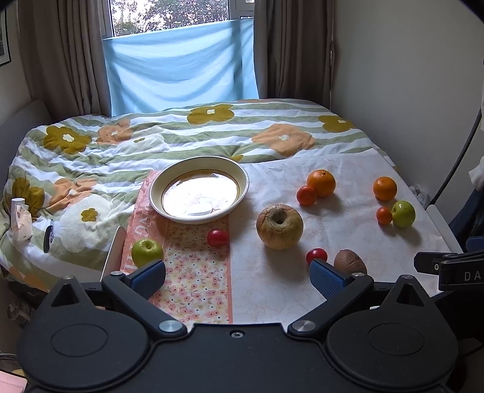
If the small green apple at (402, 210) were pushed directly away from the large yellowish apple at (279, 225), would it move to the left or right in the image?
right

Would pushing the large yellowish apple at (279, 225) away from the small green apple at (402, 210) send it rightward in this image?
no

